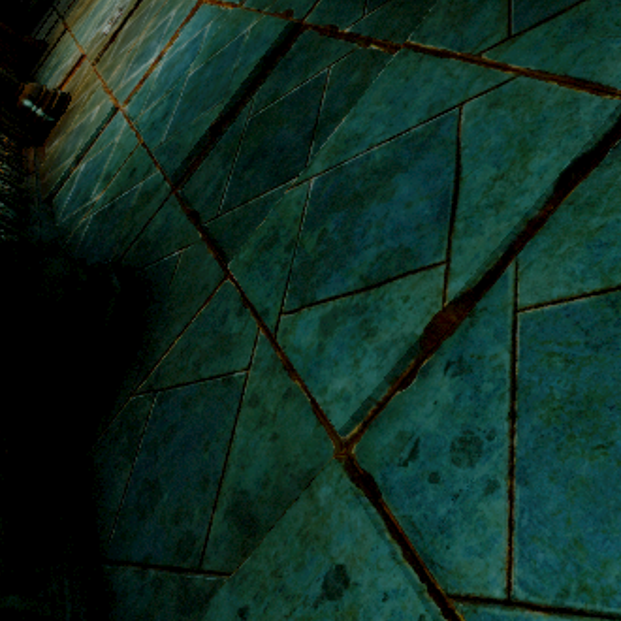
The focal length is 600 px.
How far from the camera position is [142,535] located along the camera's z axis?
1.87 m

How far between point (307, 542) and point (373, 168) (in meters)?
1.03

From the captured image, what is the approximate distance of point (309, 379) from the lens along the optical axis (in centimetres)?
161

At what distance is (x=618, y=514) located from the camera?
1.06 m

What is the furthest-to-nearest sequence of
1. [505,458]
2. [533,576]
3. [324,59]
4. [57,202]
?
1. [57,202]
2. [324,59]
3. [505,458]
4. [533,576]

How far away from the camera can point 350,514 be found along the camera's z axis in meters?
1.34

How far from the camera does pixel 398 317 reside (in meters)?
1.49

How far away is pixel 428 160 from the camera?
165 cm

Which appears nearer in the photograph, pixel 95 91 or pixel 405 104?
pixel 405 104

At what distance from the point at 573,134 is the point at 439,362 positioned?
59 centimetres

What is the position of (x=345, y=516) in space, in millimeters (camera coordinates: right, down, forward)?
(66, 425, 1353)

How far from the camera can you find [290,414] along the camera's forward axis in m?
1.65

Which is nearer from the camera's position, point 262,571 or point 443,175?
point 262,571

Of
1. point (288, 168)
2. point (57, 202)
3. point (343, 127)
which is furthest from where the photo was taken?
point (57, 202)

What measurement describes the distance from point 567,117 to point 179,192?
1879 mm

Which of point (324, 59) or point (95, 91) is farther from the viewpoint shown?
point (95, 91)

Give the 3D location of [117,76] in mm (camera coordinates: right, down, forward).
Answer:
(-1636, -1986, 4753)

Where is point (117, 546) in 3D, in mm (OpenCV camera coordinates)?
(-607, 719, 1926)

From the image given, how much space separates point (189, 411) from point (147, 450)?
22 centimetres

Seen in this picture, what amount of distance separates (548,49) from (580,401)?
2.96 feet

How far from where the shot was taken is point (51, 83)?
22.2ft

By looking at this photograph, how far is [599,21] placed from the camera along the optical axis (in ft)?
4.74

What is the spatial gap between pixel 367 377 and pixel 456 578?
45 cm
